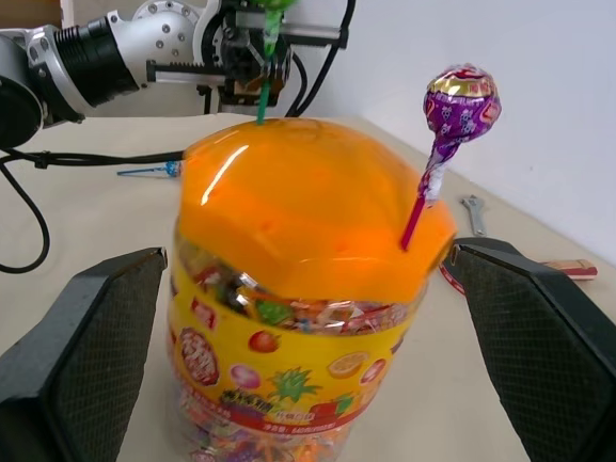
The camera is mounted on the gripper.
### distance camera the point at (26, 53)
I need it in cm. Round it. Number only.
27

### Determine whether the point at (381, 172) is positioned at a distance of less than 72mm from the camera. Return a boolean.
False

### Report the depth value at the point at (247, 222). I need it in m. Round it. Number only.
0.15

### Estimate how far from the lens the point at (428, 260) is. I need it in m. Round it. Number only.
0.16

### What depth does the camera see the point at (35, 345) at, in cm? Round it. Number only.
6

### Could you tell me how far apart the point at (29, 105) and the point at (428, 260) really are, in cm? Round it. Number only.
27

